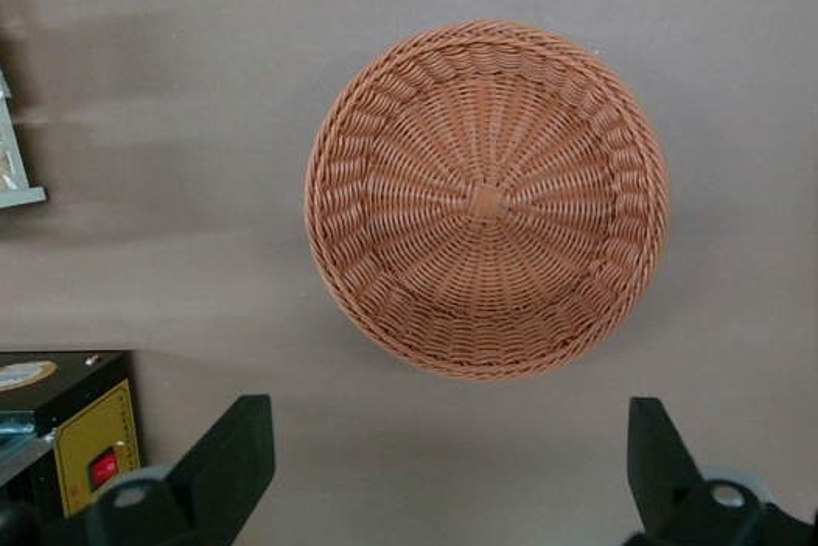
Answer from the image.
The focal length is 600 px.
- the basket at (485, 199) distance (gripper tips): 0.367 meters
